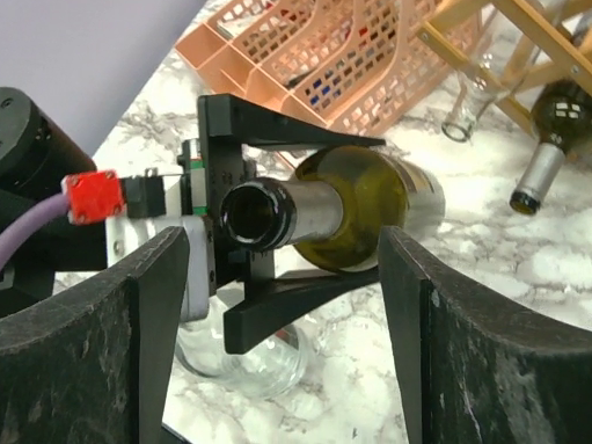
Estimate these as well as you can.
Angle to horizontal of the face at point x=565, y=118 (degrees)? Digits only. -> 27
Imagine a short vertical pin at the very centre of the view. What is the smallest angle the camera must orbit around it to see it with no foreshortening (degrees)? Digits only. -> 57
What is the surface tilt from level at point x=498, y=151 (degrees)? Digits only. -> 0
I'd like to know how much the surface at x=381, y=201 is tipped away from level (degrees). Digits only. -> 52
